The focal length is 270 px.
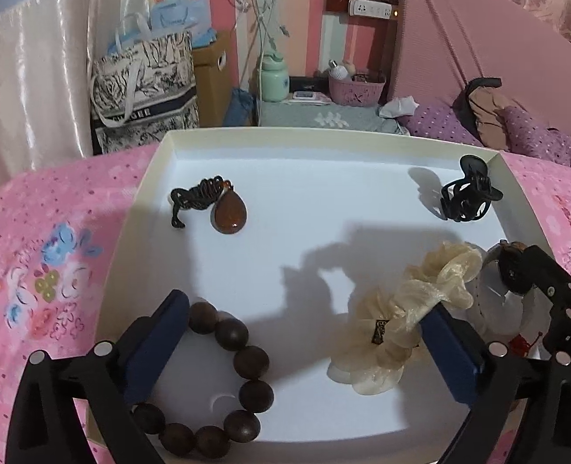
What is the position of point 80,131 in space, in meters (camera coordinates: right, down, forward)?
(-0.364, -0.167, 0.356)

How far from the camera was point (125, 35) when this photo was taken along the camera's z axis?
0.486m

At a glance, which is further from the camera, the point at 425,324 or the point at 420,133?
the point at 420,133

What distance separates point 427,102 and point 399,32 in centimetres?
27.9

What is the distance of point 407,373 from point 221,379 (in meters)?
0.112

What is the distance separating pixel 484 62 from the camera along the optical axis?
0.668 m

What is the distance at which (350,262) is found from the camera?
186 mm

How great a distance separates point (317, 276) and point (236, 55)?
0.917 meters

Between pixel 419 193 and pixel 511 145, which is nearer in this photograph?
pixel 419 193

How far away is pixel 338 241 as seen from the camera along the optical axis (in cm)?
19.6

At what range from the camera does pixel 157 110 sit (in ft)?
1.670

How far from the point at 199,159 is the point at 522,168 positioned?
387 millimetres

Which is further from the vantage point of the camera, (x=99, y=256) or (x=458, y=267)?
(x=99, y=256)

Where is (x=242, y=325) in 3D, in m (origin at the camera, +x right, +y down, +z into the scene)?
(-0.025, 0.053, 0.147)

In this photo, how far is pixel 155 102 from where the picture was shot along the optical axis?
0.495 metres

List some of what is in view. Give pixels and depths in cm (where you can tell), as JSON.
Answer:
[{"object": "dark wooden bead bracelet", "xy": [251, 365]}, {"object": "cream scrunchie", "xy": [405, 310], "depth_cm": 10.5}, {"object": "dark cord", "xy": [200, 195]}, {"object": "box", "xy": [213, 85], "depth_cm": 65.4}, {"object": "white tray", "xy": [282, 138], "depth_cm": 22.3}]

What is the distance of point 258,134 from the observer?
0.722 feet

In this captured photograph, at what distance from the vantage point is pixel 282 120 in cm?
80.4
